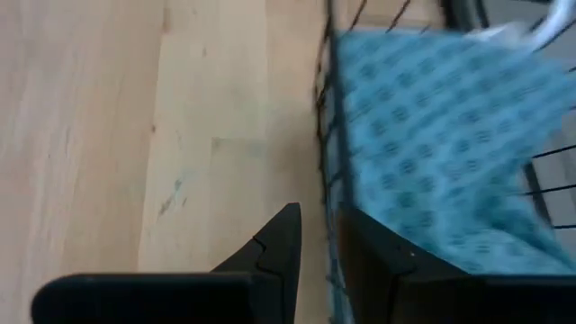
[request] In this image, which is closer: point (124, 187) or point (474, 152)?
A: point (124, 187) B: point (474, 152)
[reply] B
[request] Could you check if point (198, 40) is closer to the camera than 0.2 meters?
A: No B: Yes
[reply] A
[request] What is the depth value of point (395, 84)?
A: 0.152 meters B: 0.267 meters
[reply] A
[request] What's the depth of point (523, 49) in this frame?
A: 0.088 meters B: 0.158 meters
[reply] B
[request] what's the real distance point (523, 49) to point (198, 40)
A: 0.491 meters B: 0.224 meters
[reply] B
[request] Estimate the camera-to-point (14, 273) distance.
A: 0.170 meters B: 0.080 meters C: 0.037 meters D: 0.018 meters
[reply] A
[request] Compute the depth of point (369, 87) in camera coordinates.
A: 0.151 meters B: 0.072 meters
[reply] A
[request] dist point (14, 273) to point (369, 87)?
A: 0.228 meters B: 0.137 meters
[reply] A
